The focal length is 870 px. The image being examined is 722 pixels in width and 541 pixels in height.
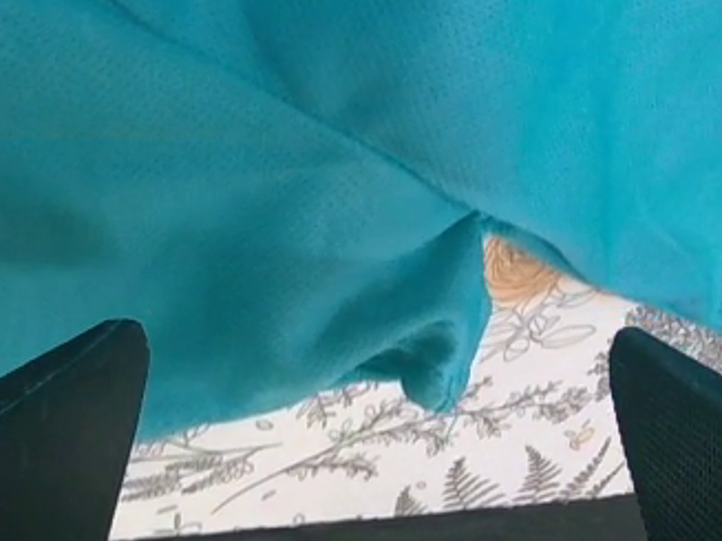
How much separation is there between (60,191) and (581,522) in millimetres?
289

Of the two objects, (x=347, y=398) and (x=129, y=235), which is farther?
(x=347, y=398)

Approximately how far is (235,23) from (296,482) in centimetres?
15.0

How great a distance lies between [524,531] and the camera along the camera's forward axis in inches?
13.73

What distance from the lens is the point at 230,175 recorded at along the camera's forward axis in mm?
160

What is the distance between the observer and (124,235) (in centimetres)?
16.1

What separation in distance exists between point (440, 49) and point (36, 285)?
0.085 m

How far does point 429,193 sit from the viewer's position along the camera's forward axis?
0.567 feet

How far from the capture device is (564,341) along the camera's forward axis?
262 mm

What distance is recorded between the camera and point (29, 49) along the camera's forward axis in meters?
0.130

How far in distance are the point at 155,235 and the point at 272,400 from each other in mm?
48

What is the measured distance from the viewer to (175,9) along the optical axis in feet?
0.448

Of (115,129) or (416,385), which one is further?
(416,385)

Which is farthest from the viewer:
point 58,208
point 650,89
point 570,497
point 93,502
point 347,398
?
point 570,497

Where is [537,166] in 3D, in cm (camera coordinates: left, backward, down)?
(-3.7, -18.0, -2.2)

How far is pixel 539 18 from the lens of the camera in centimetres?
16.1

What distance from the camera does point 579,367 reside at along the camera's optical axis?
0.277 meters

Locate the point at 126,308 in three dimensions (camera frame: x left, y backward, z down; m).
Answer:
(0.046, -0.172, 0.007)

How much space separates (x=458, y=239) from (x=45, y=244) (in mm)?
81

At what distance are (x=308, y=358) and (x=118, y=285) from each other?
0.041 meters

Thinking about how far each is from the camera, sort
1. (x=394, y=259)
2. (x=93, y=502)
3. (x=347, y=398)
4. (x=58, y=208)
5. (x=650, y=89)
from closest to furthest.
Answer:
(x=93, y=502), (x=58, y=208), (x=394, y=259), (x=650, y=89), (x=347, y=398)

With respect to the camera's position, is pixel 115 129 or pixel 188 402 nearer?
pixel 115 129

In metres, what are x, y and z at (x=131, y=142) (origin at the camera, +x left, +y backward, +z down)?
(0.039, -0.148, -0.022)
